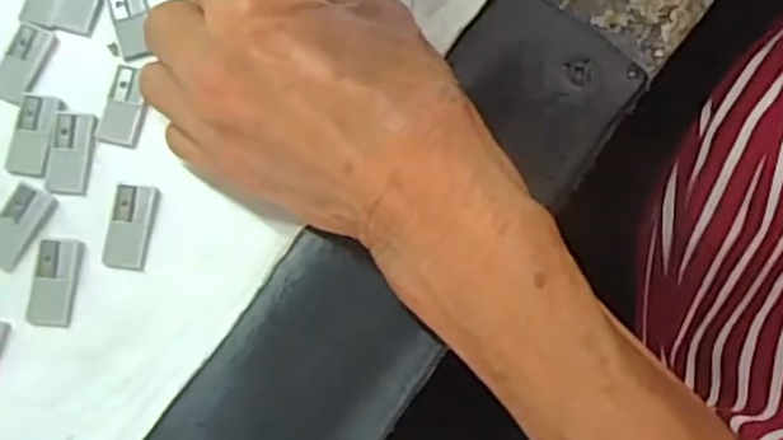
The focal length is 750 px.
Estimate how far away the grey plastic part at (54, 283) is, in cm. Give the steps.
Endpoints: (62, 239), (46, 326)
Physical size ≈ 2.9 cm
Size in the image = √((62 − 46)² + (326 − 239)²) = 88 px
Distance from the camera = focal length × physical size ÷ size in the image = 750 × 2.9 ÷ 88 = 24.7 cm
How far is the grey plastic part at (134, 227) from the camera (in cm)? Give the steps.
Endpoints: (139, 186), (120, 269)
Physical size ≈ 2.8 cm
Size in the image = √((139 − 120)² + (269 − 186)²) = 85 px
Distance from the camera = focal length × physical size ÷ size in the image = 750 × 2.8 ÷ 85 = 24.7 cm
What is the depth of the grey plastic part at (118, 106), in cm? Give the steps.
Endpoints: (137, 68), (113, 144)
Physical size ≈ 2.7 cm
Size in the image = √((137 − 113)² + (144 − 68)²) = 80 px
Distance from the camera = focal length × physical size ÷ size in the image = 750 × 2.7 ÷ 80 = 25.3 cm
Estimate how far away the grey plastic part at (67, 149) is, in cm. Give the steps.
Endpoints: (78, 114), (65, 194)
Physical size ≈ 2.8 cm
Size in the image = √((78 − 65)² + (194 − 114)²) = 81 px
Distance from the camera = focal length × physical size ÷ size in the image = 750 × 2.8 ÷ 81 = 25.9 cm
